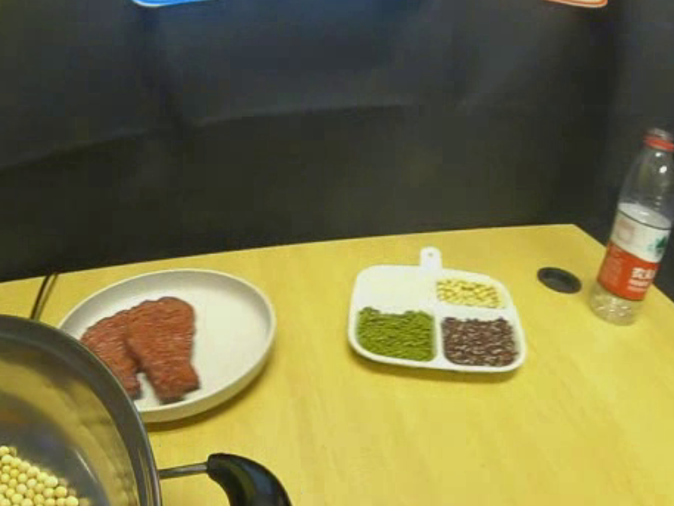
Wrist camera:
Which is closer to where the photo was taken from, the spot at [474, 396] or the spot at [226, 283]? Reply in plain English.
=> Measured from the camera, the closer of the spot at [474, 396] and the spot at [226, 283] is the spot at [474, 396].
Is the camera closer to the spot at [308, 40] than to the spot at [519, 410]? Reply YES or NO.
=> NO.
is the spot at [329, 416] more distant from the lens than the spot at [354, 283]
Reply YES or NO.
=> NO.
